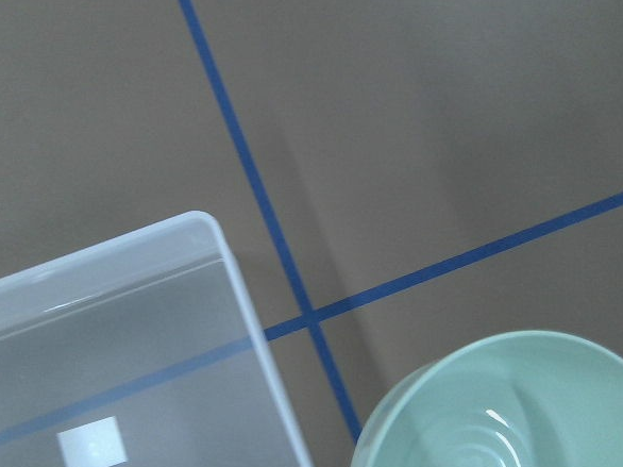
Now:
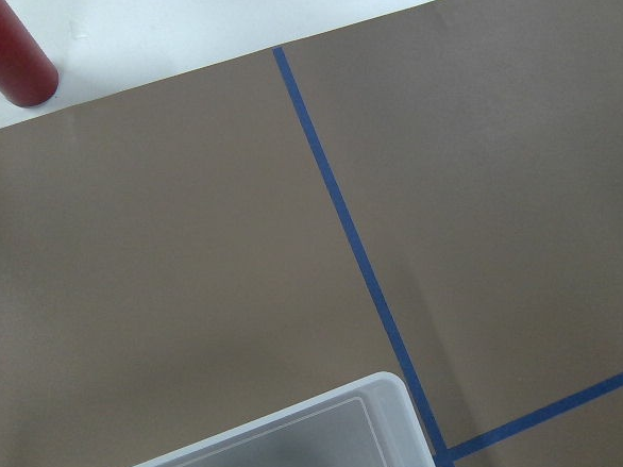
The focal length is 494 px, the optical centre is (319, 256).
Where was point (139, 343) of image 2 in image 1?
[49, 202]
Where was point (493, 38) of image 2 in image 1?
out of view
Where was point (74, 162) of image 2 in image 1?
out of view
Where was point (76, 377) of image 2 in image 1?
out of view
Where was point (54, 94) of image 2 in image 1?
out of view
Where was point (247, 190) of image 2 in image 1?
[155, 39]
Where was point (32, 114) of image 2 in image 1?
out of view
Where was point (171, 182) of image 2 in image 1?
[74, 33]
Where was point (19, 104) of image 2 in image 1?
out of view
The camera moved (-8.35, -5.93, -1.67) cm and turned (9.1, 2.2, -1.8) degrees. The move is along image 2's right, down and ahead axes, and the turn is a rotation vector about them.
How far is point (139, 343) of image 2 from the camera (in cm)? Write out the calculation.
In image 1: (49, 202)
Lens distortion: small
Without the rotation = (49, 202) rotated by (-9.1, -2.2, 1.8) degrees = (26, 271)
Parallax in x = 26 - 139 = -113 px
Pixels from centre = 26 - 319 = -293 px
Depth = (focal length × move right - pixels from centre × move ahead) / parallax = (494 × (-8.35) - (-293) × (-1.67)) / (-113) = (-4124.9 - 489.31) / (-113) = -4614.21 / (-113) = 40.8 cm
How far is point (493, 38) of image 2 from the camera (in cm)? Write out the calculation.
In image 1: out of view, so can't triangulate
Depth by eye ≈ 50.6 cm
